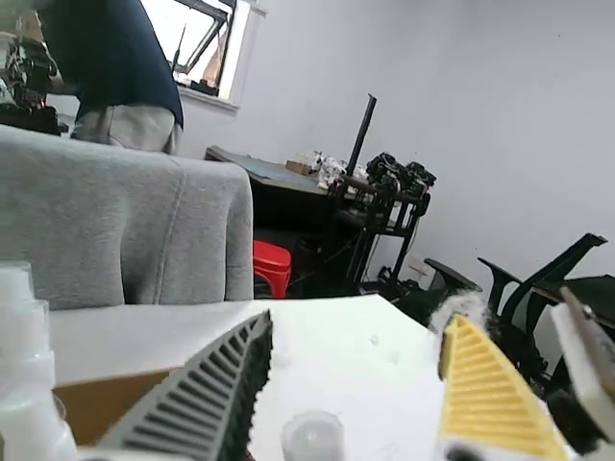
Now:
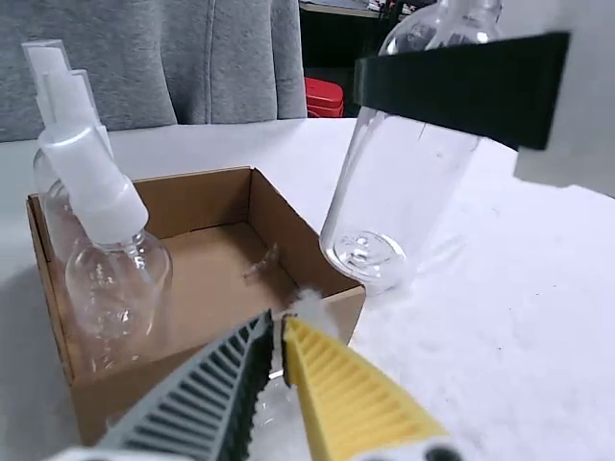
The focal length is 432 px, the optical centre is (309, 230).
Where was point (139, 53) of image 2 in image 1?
[100, 245]
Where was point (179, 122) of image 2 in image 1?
[126, 302]
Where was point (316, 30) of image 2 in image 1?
[270, 201]
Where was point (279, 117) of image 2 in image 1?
[226, 299]
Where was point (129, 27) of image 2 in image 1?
[95, 224]
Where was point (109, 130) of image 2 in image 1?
[53, 309]
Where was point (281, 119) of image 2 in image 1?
[227, 301]
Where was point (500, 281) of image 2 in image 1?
out of view
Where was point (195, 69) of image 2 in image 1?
[151, 257]
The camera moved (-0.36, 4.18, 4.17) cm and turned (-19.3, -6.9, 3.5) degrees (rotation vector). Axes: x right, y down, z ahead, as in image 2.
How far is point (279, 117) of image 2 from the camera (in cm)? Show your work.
In image 1: (226, 299)
Lens distortion: small
Corrected for the turn = (226, 299) rotated by (19.3, 6.9, -3.5) degrees = (279, 155)
Parallax in y = 155 - 117 = 38 px
Pixels from centre = 155 - 230 = -75 px
Depth = (focal length * move down - pixels from centre * move ahead) / parallax = (432 * 4.18 - (-75) * 4.17) / 38 = (1805.76 - (-312.75)) / 38 = 2118.51 / 38 = 55.8 cm
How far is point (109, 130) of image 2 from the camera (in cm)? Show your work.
In image 1: (53, 309)
Lens distortion: small
Corrected for the turn = (53, 309) rotated by (19.3, 6.9, -3.5) degrees = (122, 175)
Parallax in y = 175 - 130 = 45 px
Pixels from centre = 175 - 230 = -55 px
Depth = (focal length * move down - pixels from centre * move ahead) / parallax = (432 * 4.18 - (-55) * 4.17) / 45 = (1805.76 - (-229.35)) / 45 = 2035.11 / 45 = 45.2 cm
